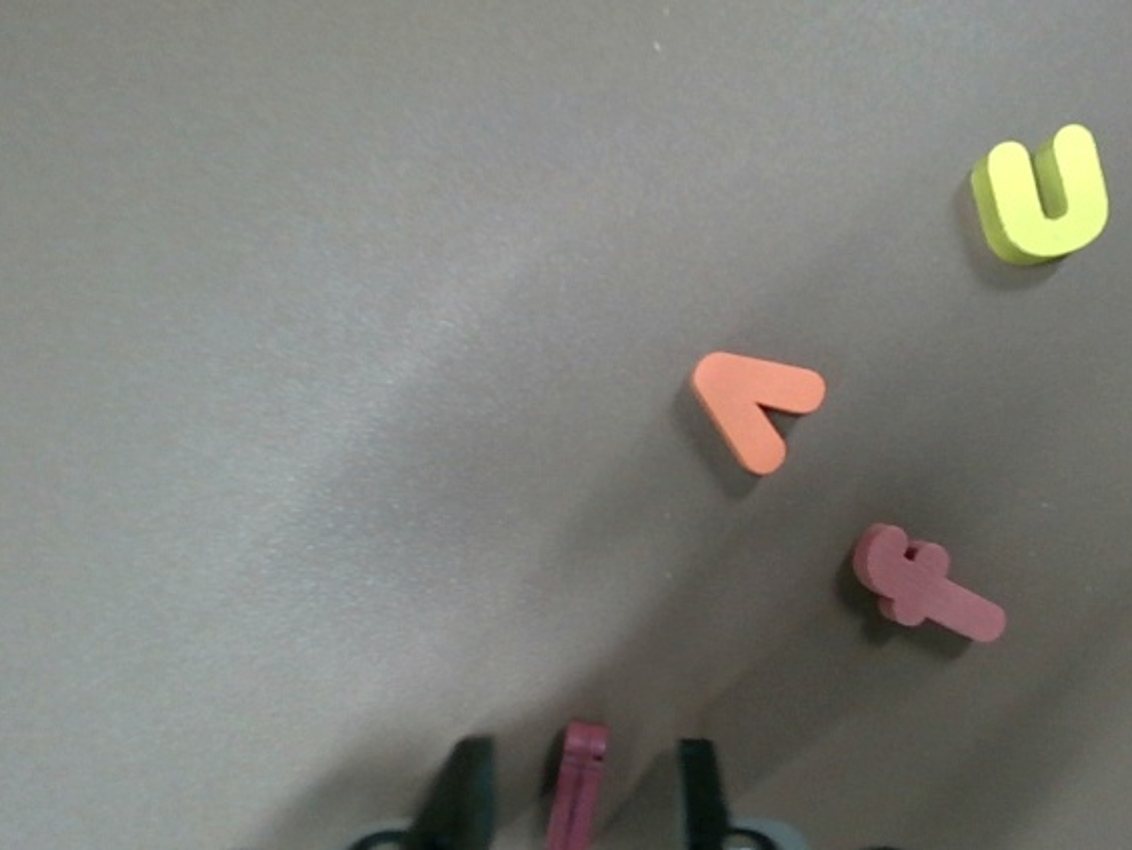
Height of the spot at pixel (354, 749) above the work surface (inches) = 0.0
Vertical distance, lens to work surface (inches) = 6.0
